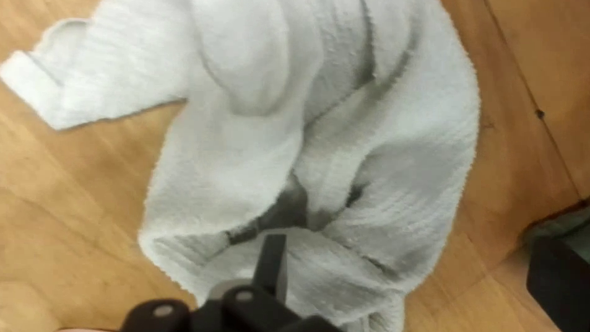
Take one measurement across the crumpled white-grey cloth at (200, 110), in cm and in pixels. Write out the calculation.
Physical size: about 21.4 cm
Edge pixels: (8, 58), (464, 182)
Size in the image = sqrt((464 - 8)^2 + (182 - 58)^2) = 473 px
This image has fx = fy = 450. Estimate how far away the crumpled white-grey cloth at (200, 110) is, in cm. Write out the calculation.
Distance = focal length * physical size / size in the image = 450 * 21.4 / 473 = 20.4 cm
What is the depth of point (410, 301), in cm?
28.3
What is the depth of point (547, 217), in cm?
28.8
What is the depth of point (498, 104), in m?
0.26
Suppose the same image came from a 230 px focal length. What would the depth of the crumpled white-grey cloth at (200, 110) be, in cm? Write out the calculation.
Distance = focal length * physical size / size in the image = 230 * 21.4 / 473 = 10.4 cm
